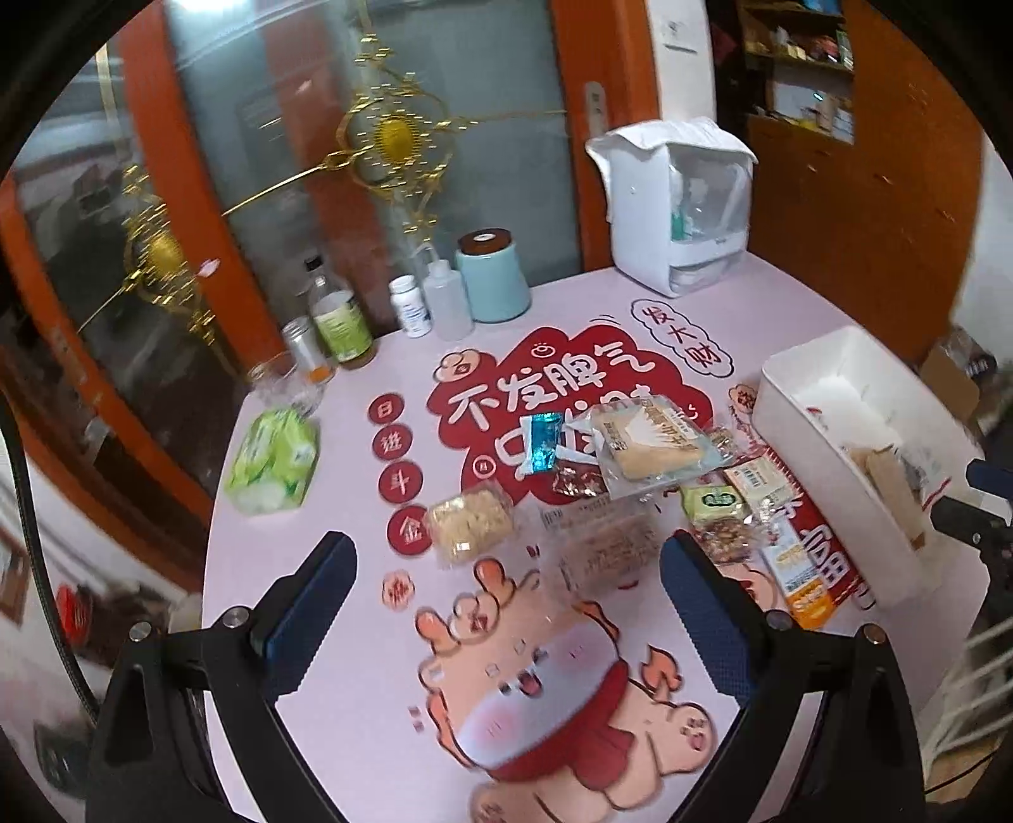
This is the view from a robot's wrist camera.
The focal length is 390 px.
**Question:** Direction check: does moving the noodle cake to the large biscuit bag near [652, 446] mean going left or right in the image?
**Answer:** right

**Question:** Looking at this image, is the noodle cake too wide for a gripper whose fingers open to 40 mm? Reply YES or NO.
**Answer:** YES

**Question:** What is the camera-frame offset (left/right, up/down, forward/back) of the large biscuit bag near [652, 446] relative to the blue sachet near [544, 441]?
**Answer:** right 100 mm, down 4 mm and back 60 mm

